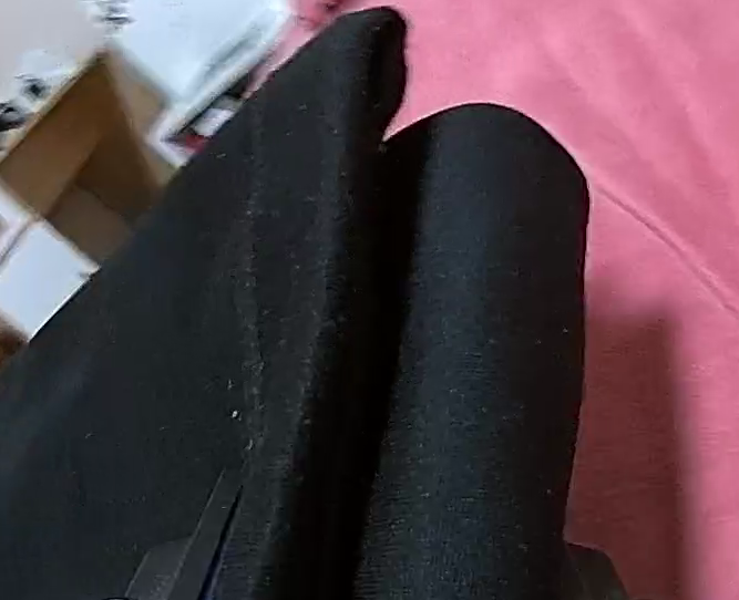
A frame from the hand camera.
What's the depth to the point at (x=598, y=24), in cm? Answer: 34.8
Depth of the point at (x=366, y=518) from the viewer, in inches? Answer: 3.6
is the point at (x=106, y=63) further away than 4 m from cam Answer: no
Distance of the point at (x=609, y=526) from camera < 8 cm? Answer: no
